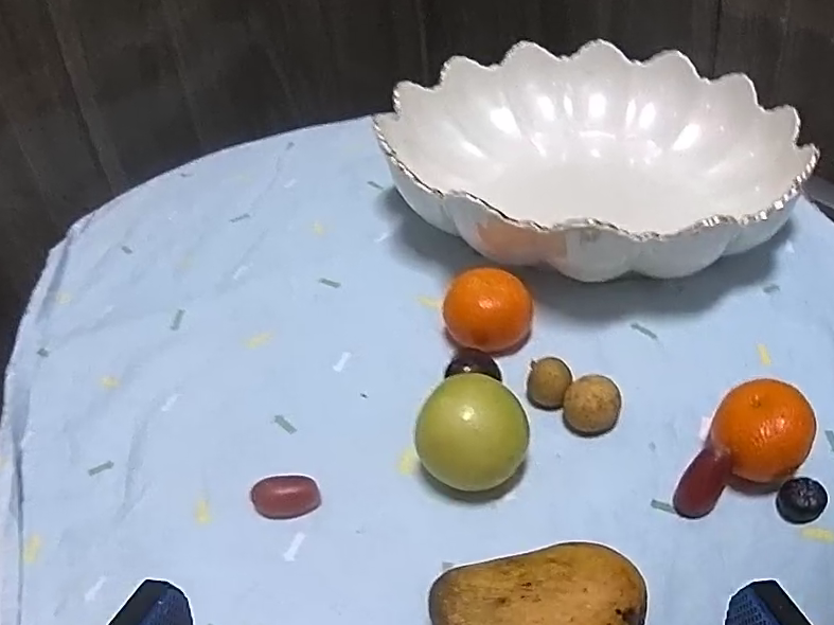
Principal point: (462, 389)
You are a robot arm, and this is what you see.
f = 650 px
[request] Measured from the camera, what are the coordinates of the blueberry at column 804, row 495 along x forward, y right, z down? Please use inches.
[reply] (9.7, 5.8, 1.6)
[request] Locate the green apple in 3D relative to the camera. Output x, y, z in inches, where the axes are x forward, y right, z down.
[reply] (10.0, 0.2, 0.5)
